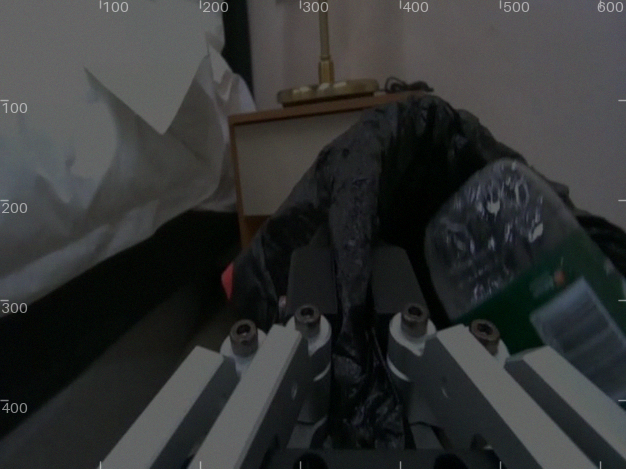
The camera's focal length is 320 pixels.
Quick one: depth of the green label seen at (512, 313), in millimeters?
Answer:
Depth: 128 mm.
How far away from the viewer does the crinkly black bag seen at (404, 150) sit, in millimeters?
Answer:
The crinkly black bag seen at (404, 150) sits about 158 mm away.
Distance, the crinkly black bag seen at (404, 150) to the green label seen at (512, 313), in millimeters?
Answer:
They're about 72 mm apart.
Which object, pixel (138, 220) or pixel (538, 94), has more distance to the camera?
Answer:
Pixel (538, 94), by depth.
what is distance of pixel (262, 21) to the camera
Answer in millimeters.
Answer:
It's roughly 927 mm from the lens.
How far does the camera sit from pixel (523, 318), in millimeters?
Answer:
It's about 125 mm away.
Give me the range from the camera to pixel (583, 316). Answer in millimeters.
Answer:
Pixel (583, 316) sits about 116 mm away.
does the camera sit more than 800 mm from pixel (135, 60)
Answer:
No
